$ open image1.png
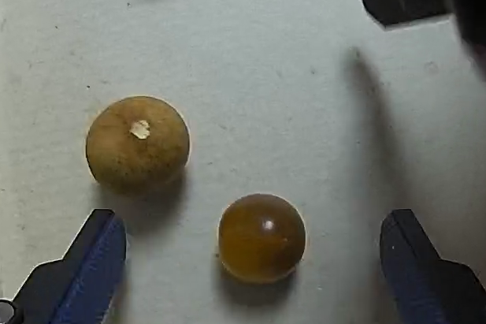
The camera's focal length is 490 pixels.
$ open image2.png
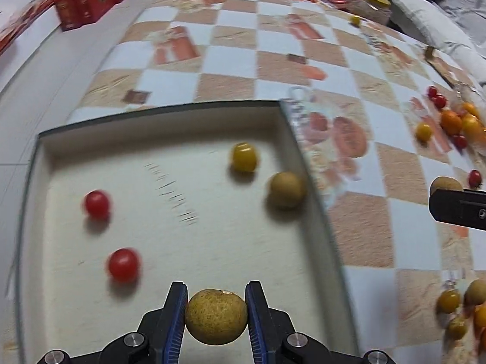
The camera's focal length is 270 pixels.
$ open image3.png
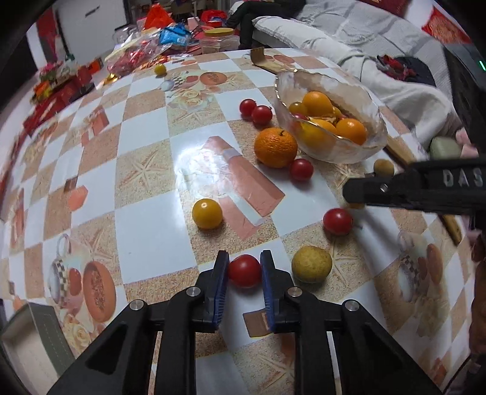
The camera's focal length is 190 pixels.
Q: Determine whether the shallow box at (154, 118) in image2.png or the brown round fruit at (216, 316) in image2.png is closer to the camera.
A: Closer: the brown round fruit
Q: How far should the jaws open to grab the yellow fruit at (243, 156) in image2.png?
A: 0.8 inches wide.
